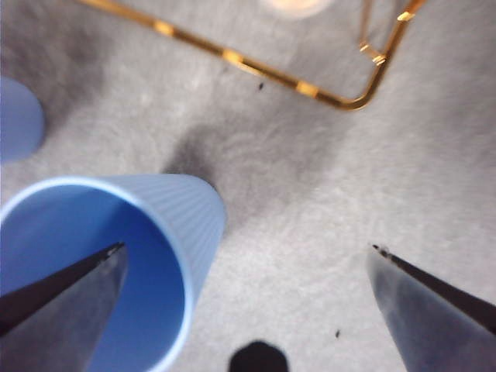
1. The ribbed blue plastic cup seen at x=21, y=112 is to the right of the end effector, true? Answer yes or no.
no
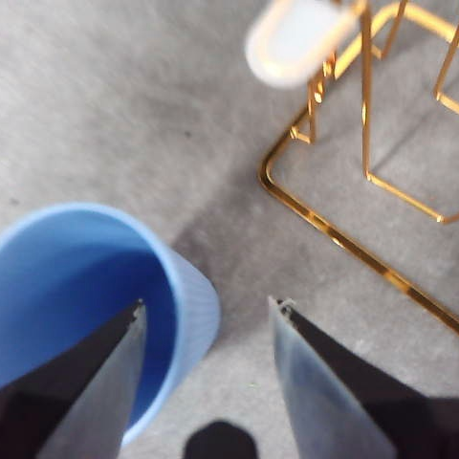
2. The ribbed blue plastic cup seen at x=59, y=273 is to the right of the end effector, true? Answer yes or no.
no
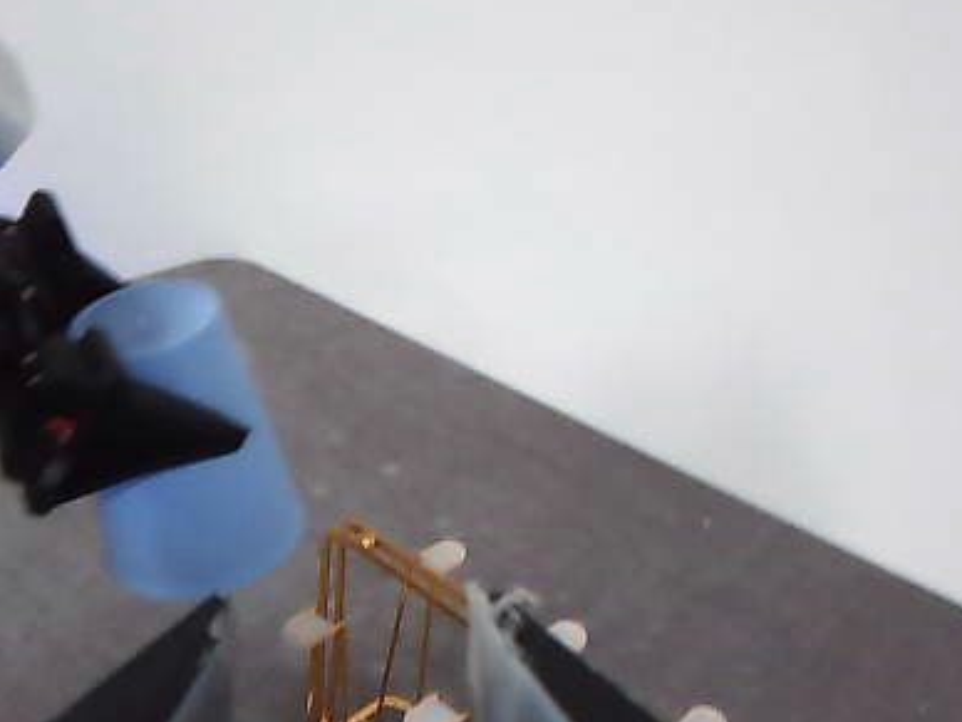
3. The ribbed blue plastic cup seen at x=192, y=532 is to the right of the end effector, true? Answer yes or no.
no
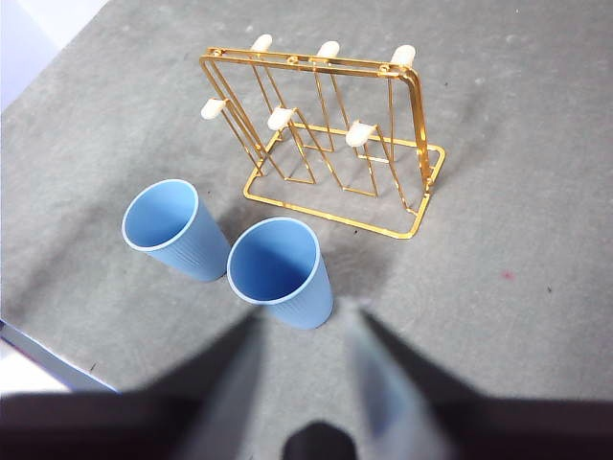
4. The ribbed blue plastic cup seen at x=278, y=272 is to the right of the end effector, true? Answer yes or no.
no
